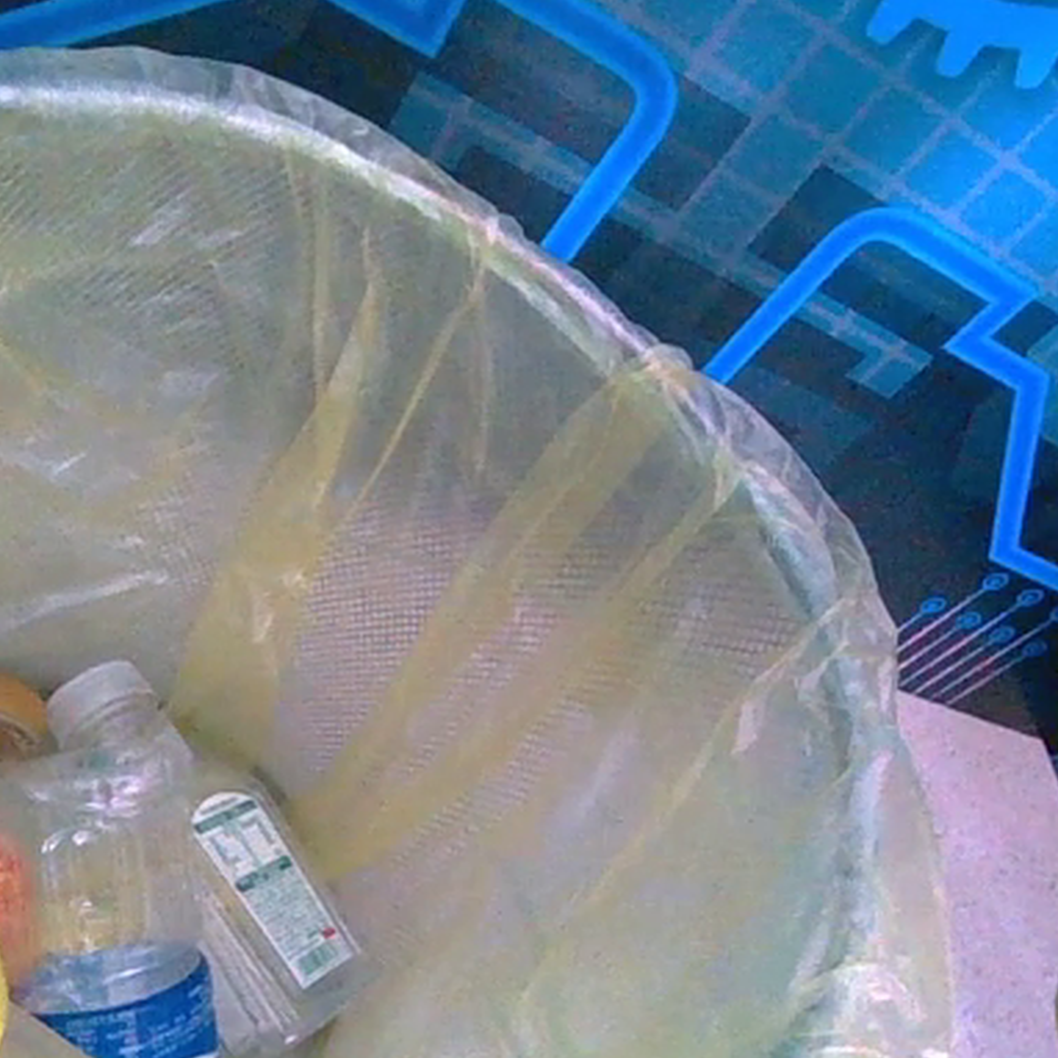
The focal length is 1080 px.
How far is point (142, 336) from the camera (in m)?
0.309
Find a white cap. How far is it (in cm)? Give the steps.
Location: (114, 679)
Edge pixels: (47, 723), (143, 673)
Span in pixels = sqrt((143 - 47)**2 + (723 - 673)**2) = 108 px
Real span ~ 3.9 cm
Depth = focal length * real span / span in pixels = 1080 * 3.9 / 108 = 39.0 cm
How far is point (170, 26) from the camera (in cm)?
41.8
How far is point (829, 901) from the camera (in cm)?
22.3
